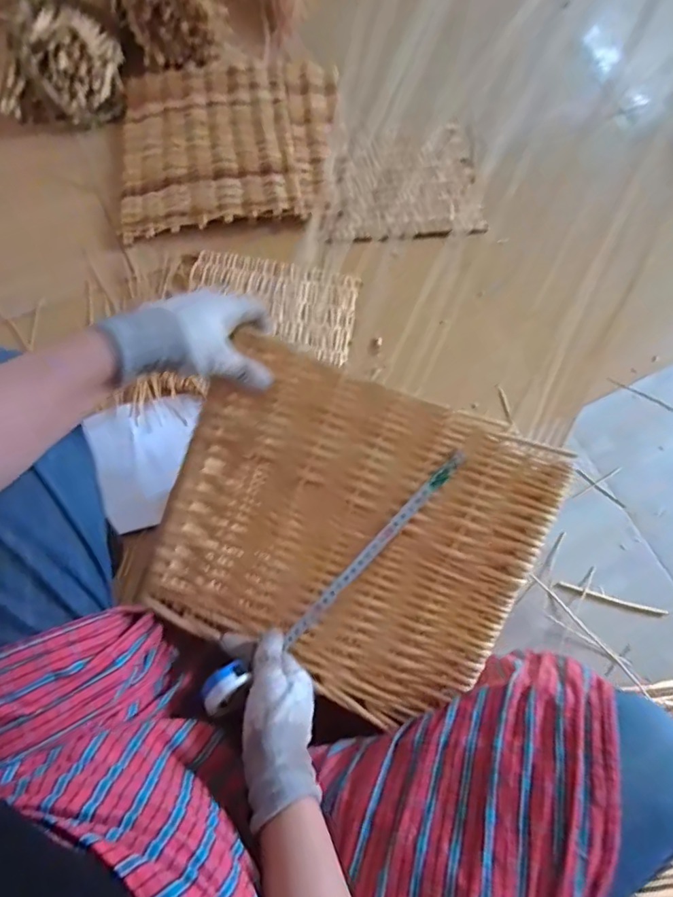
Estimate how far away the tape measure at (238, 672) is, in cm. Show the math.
Edge pixels: (204, 709), (460, 453)
Real size ≈ 33.8 cm
Size in the image = √((460 − 204)² + (709 − 453)²) = 362 px
Focal length ≈ 530 px
Depth = focal length × real size / size in the image = 530 × 33.8 / 362 = 49.5 cm
